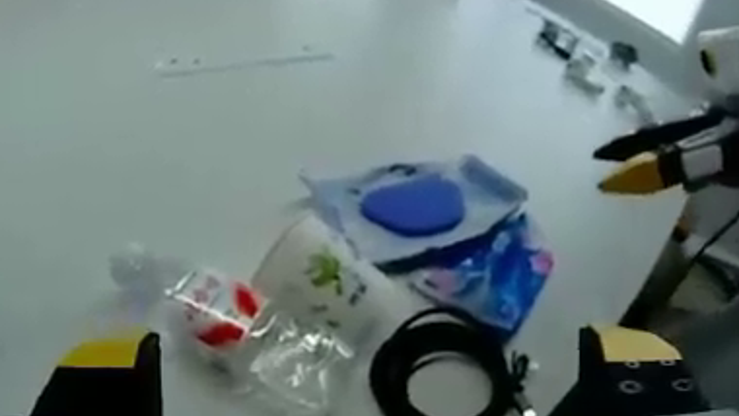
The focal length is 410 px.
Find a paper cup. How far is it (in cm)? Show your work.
Pixel: (312, 275)
Endpoints: (274, 243), (371, 327)
Size in the image = sqrt((371 - 274)^2 + (327 - 243)^2) = 128 px
Physical size ≈ 8.6 cm
Distance = focal length * physical size / size in the image = 410 * 8.6 / 128 = 27.5 cm
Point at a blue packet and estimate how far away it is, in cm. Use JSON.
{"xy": [498, 273], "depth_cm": 33.2}
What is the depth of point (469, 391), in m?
0.268
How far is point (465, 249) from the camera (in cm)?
36.0
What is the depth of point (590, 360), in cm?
8.4
